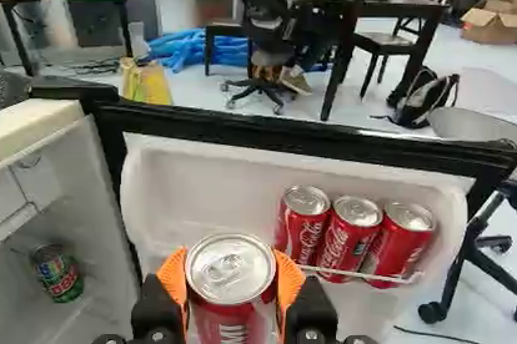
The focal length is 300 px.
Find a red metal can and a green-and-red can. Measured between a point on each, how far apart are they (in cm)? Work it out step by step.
Red metal can: pixel (231, 337), depth ≈ 18.9 cm
Green-and-red can: pixel (55, 274), depth ≈ 52.5 cm
Difference in the image plane ≈ 31.3 cm
Depth difference = 52.5 - 18.9 = 33.6 cm
Distance = √(difference in the image plane² + depth difference²) = √(31.3² + 33.6²) = 45.9 cm
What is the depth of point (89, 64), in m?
3.00
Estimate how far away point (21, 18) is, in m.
2.66
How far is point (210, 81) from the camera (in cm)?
281.5
